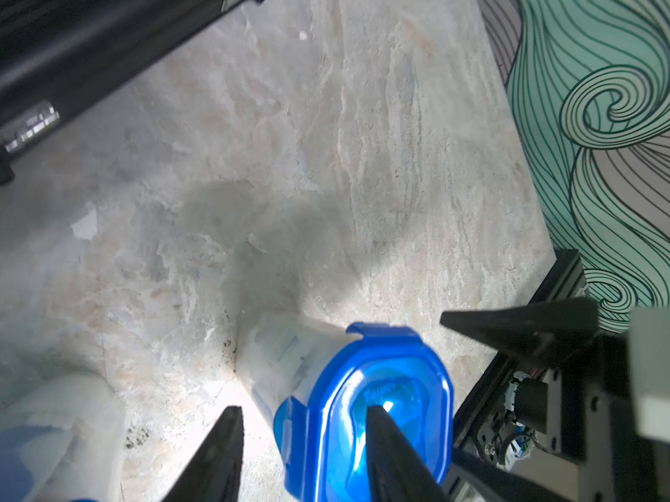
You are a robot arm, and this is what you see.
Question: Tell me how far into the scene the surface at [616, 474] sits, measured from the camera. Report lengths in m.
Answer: About 0.144 metres.

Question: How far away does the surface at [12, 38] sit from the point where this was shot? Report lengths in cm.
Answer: About 11.6 centimetres.

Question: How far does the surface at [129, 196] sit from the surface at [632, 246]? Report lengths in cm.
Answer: About 74.0 centimetres.

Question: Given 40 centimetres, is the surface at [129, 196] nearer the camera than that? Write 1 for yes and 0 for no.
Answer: 1

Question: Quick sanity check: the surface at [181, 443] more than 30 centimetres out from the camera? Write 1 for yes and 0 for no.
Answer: 0

